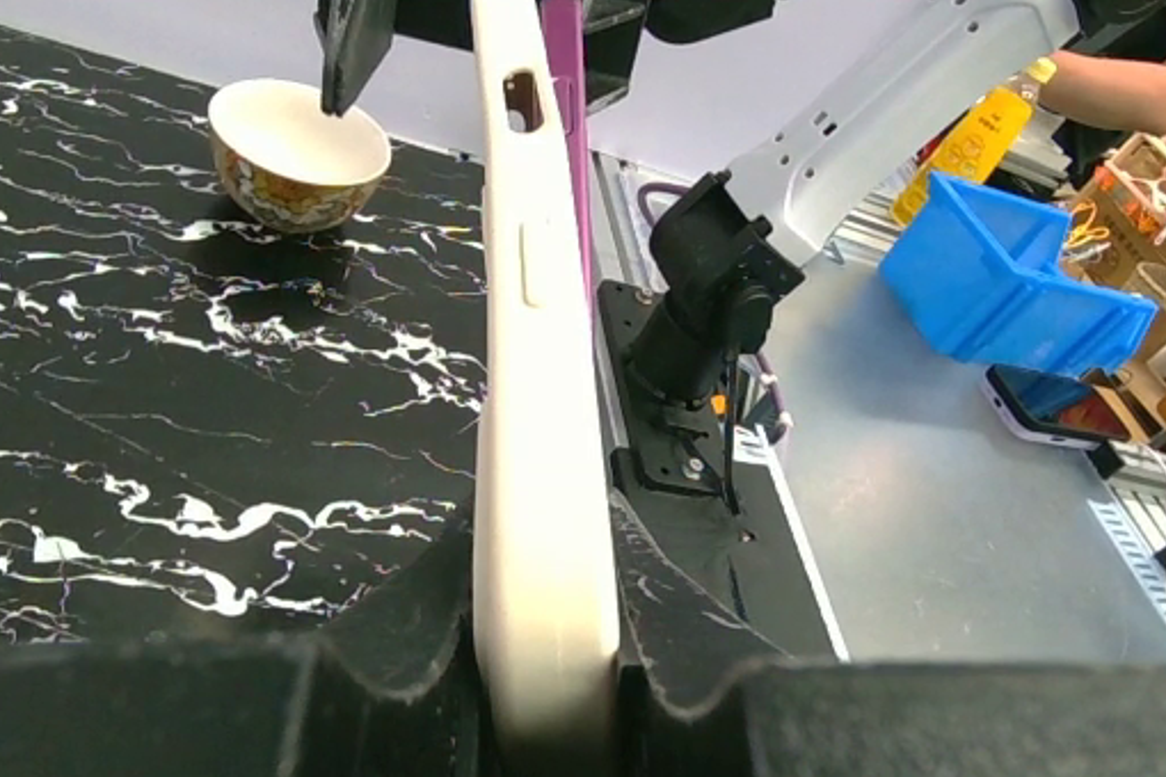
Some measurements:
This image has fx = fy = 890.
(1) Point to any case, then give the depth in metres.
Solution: (529,407), 0.094 m
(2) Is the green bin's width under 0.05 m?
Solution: Can't see any green bin
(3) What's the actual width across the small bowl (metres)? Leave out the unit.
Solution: 0.111
